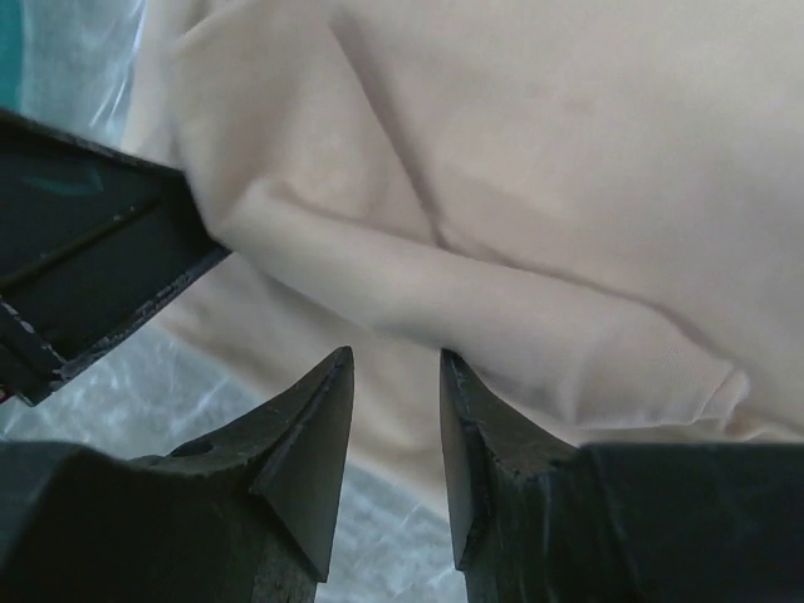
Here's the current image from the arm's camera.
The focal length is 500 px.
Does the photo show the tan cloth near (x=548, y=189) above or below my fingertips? above
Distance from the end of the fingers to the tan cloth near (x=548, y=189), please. ~7.3 cm
